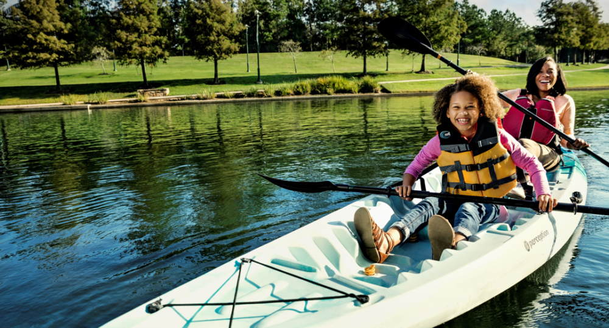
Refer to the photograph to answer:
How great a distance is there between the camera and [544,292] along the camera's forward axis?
141 inches

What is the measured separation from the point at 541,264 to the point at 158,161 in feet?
25.6

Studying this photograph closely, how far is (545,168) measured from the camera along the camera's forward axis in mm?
5023

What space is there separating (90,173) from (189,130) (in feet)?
20.7

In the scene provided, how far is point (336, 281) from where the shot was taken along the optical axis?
9.89 ft

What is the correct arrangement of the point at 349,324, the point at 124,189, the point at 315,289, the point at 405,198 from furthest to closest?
1. the point at 124,189
2. the point at 405,198
3. the point at 315,289
4. the point at 349,324

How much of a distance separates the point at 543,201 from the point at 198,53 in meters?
35.4

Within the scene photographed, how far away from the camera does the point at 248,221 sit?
545 cm

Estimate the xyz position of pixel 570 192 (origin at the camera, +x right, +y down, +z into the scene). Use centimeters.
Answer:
(280, 30, 452)

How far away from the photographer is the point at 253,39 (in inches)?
2660

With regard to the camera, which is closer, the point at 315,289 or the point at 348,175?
the point at 315,289

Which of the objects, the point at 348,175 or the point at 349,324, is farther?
the point at 348,175

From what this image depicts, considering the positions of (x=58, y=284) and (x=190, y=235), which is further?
(x=190, y=235)

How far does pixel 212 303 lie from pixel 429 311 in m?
1.37

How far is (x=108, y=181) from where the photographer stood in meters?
7.84

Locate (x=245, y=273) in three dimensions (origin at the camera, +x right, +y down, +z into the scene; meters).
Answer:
(-0.42, 0.77, 3.02)

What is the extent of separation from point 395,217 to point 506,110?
25.1 ft

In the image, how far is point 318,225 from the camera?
11.9 ft

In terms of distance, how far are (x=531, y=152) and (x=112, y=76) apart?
43022mm

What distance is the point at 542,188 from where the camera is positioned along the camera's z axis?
10.9 feet

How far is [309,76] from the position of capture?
38125mm

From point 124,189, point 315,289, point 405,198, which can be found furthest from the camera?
point 124,189

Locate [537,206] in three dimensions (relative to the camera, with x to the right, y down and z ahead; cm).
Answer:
(180, 33, 332)
